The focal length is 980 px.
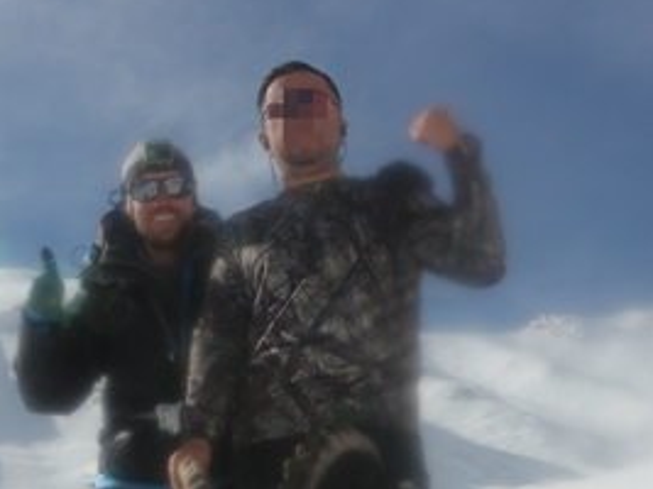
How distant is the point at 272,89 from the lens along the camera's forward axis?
13.6ft

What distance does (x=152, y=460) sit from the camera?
439 cm

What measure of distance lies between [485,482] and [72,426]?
21.8m

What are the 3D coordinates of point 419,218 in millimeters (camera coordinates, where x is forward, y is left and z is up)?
(3888, -354, 91)

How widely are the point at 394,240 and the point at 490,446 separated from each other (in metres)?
68.5

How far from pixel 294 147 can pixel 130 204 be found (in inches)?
44.2

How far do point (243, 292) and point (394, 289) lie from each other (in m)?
0.60

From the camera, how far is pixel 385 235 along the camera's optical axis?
3.88 m

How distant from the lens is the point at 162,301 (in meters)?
4.61

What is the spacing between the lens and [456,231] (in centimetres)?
379

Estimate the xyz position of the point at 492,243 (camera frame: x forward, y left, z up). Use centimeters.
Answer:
(377, -62, 0)

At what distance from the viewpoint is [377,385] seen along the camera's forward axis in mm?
3718

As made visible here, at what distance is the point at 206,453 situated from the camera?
12.6 feet

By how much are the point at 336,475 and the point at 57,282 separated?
1621 mm

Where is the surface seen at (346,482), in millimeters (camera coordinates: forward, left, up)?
(3555, -72, -877)

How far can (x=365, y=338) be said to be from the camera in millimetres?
3759

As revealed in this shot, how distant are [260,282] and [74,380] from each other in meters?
1.23

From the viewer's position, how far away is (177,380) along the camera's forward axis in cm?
457
